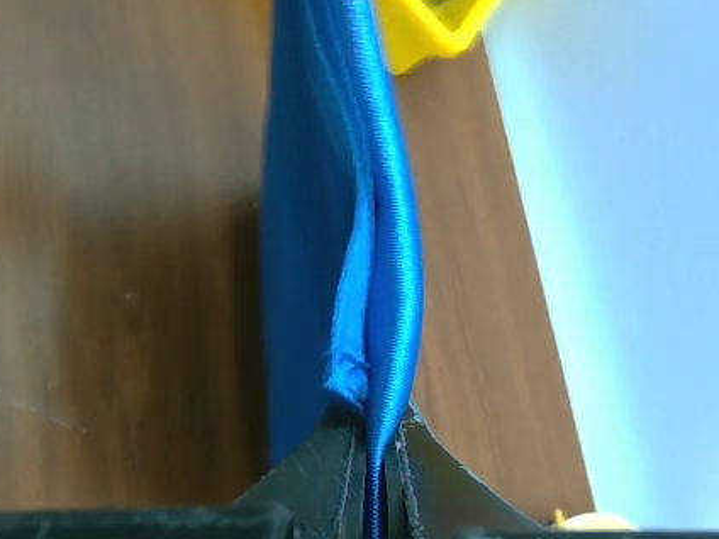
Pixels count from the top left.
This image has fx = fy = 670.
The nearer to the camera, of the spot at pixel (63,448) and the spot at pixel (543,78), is the spot at pixel (63,448).
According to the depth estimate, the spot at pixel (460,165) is 504 mm from the camera.
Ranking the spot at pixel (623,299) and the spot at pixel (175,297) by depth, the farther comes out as the spot at pixel (623,299).
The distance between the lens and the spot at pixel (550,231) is 544 mm.
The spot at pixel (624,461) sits 494 mm from the camera.
